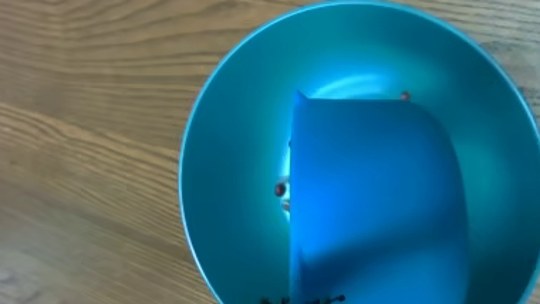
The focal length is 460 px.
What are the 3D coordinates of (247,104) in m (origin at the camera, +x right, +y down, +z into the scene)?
(-0.011, -0.025, 0.248)

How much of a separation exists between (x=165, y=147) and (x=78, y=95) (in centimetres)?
9.8

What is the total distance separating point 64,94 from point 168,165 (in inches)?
4.80

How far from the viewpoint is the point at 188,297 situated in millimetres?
366

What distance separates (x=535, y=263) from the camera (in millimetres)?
165

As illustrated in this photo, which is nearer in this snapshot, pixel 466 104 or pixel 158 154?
pixel 466 104

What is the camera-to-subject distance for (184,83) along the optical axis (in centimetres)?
35.4

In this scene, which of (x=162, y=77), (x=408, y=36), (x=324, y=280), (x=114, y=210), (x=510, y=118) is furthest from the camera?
(x=114, y=210)

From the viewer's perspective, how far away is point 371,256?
3.83 inches

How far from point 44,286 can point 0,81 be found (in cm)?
19.3

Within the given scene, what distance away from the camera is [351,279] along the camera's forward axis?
0.097 m

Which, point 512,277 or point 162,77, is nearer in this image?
point 512,277

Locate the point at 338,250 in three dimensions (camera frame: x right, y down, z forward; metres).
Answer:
(0.015, 0.021, 0.097)

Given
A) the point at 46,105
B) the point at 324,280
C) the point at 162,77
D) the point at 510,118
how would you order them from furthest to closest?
the point at 46,105 → the point at 162,77 → the point at 510,118 → the point at 324,280

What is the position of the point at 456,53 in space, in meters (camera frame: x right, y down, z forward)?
(0.077, -0.041, 0.184)

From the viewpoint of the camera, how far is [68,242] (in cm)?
42.0

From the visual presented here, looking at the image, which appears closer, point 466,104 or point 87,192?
point 466,104

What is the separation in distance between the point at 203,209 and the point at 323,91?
0.301 ft

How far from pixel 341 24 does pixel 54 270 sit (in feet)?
1.170

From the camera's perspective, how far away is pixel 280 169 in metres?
0.275

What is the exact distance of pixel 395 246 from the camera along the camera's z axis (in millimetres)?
98

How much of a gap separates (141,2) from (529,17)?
0.275m

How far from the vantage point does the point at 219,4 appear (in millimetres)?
337
